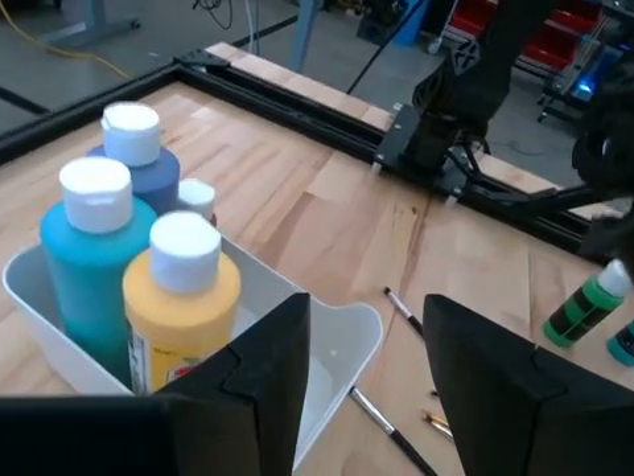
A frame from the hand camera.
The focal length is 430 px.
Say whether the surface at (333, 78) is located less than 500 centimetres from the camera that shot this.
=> yes
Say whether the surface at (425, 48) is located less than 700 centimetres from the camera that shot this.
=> yes
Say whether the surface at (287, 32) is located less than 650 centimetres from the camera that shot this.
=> yes
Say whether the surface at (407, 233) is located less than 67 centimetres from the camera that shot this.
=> yes
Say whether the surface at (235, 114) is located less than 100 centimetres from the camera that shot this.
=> yes
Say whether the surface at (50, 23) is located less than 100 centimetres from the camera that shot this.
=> no
